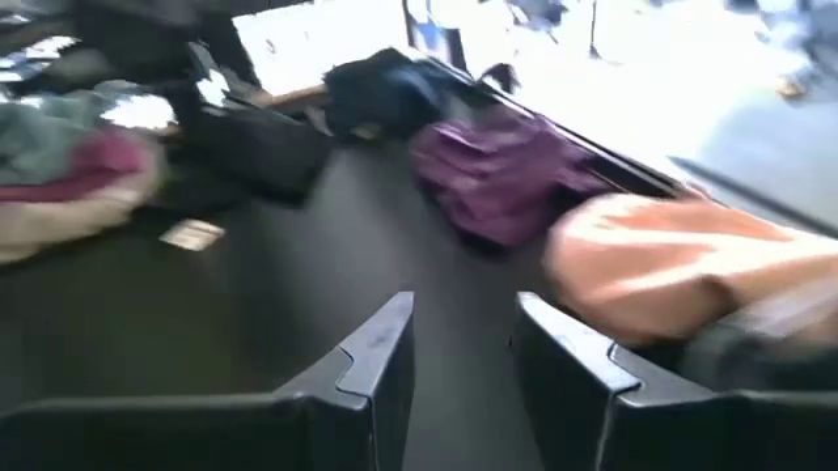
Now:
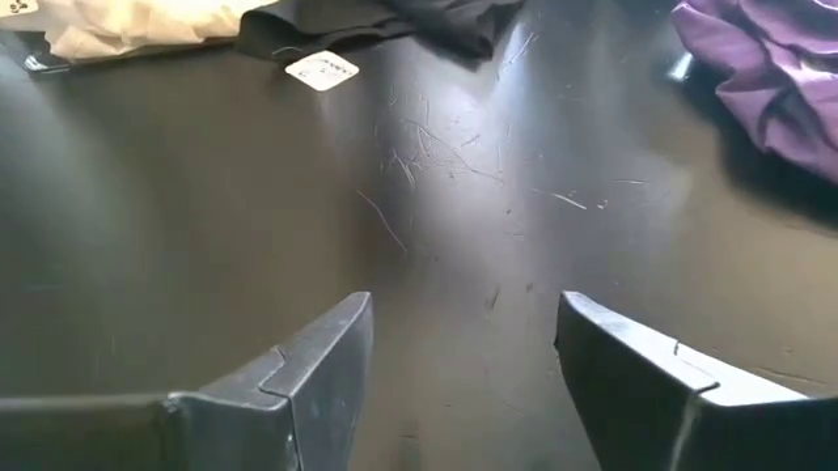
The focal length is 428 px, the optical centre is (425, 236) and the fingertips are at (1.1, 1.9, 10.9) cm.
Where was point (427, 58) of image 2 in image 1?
[269, 210]
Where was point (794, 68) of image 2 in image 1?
[456, 180]
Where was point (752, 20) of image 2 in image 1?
[440, 154]
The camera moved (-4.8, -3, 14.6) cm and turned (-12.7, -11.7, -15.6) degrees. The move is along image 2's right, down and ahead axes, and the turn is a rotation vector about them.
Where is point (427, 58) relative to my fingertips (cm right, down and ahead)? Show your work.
Same point in image 1: (269, 210)
Lens distortion: small
Corrected for the turn = (269, 210) rotated by (12.7, 11.7, 15.6) degrees = (382, 87)
Disparity in x = 382 - 427 = -45 px
Pixels from centre = 382 - 425 = -43 px
Depth = (focal length · move right - pixels from centre · move ahead) / disparity = (428 · (-4.8) - (-43) · 14.6) / (-45) = (-2054.4 - (-627.8)) / (-45) = -1426.6 / (-45) = 31.7 cm
Right of the camera ≈ 0.1 cm
Down from the camera ≈ -13.3 cm
From the fingertips = (right, down, depth) - fingertips = (0.1, -13.3, 31.7) - (1.1, 1.9, 10.9) = (-1.0, -15.2, 20.8) cm
Is that point where the fingertips would close? no
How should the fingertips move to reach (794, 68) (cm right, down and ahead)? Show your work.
Same point in image 1: (456, 180)
Lens distortion: small
Corrected for the turn = (456, 180) rotated by (12.7, 11.7, 15.6) degrees = (579, 100)
Disparity in x = 579 - 794 = -215 px
Pixels from centre = 579 - 425 = 154 px
Depth = (focal length · move right - pixels from centre · move ahead) / disparity = (428 · (-4.8) - 154 · 14.6) / (-215) = (-2054.4 - 2248.4) / (-215) = -4302.8 / (-215) = 20.0 cm
Right of the camera ≈ 17.4 cm
Down from the camera ≈ -8.0 cm
From the fingertips = (right, down, depth) - fingertips = (17.4, -8.0, 20.0) - (1.1, 1.9, 10.9) = (16.3, -9.9, 9.1) cm
Is that point where the fingertips would close? no
